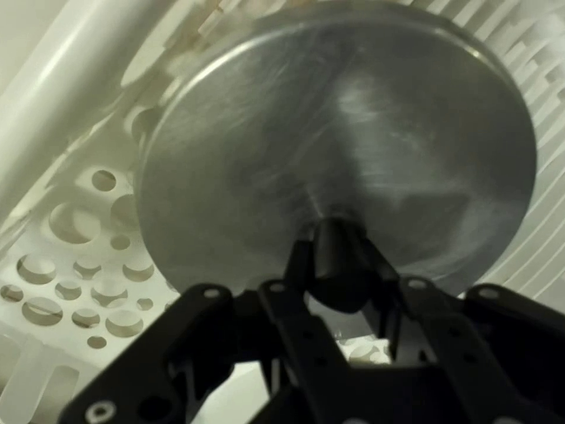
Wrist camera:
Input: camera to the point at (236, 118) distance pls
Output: About 14.3 centimetres
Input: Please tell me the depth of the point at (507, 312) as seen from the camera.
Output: About 11.7 centimetres
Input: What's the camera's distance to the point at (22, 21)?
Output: About 20.7 centimetres
